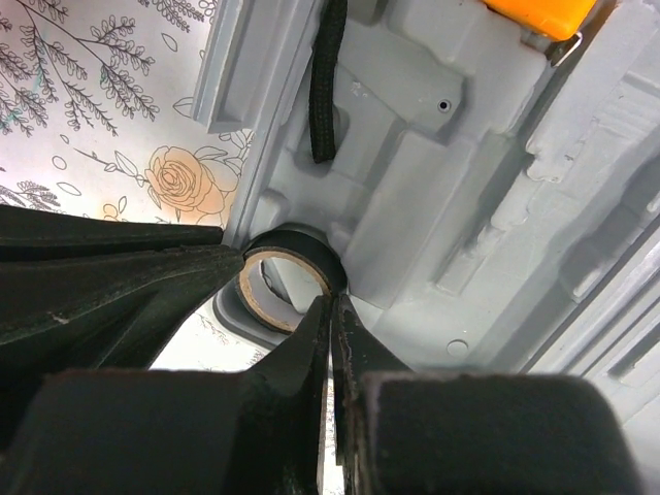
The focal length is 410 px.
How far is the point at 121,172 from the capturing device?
0.543 ft

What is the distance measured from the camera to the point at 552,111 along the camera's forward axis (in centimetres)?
11.1

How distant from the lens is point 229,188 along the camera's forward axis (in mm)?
160

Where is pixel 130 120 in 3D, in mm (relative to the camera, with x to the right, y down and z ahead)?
(-79, -51, 155)

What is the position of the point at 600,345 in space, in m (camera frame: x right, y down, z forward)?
(0.093, 0.033, 0.139)

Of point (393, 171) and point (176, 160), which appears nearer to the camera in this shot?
point (393, 171)

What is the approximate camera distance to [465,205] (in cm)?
13.3

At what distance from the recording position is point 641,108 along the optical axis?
0.113 m

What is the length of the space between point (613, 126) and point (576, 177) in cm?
1.7

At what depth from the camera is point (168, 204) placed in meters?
0.168

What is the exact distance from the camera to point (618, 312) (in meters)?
0.134

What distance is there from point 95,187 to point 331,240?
10.7cm

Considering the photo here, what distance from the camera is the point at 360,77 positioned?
120 mm

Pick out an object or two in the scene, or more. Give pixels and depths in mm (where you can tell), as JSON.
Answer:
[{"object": "black cord", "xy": [328, 83]}, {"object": "tan core", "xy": [251, 284], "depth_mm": 157}]

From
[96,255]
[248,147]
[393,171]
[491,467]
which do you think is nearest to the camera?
[491,467]

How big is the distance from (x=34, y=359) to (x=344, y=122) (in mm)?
107

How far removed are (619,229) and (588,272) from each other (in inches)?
0.65

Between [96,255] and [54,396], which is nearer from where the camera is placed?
[54,396]
